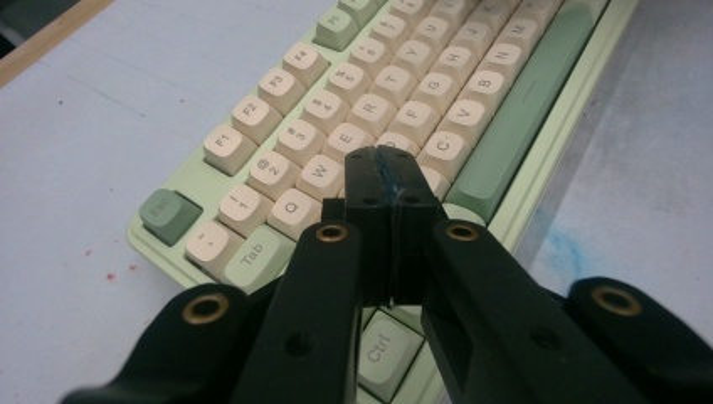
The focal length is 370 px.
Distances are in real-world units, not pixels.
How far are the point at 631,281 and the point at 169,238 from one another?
17.8cm

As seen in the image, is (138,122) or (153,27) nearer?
(138,122)

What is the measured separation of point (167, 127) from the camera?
230 millimetres

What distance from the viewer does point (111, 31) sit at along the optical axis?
0.305m

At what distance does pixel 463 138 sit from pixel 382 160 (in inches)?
2.39

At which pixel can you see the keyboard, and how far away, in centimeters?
[470,93], 15.7 centimeters

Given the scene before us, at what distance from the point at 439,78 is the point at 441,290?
11.7cm

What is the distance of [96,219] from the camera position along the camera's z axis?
202 millimetres

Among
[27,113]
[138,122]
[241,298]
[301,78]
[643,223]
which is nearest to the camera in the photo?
[241,298]

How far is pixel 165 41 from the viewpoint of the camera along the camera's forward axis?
28.0 centimetres

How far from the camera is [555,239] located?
14.7 cm

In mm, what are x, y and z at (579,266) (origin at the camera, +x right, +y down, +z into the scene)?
(86, 25, 141)

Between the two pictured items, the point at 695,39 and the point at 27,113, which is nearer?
the point at 695,39

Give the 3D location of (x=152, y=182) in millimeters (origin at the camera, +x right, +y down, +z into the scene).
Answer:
(-117, -11, 208)

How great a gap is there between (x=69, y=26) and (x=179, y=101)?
8.61 inches

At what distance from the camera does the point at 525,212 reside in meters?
0.135

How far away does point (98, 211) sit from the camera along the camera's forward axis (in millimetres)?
205

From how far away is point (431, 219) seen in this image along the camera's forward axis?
8.1 centimetres
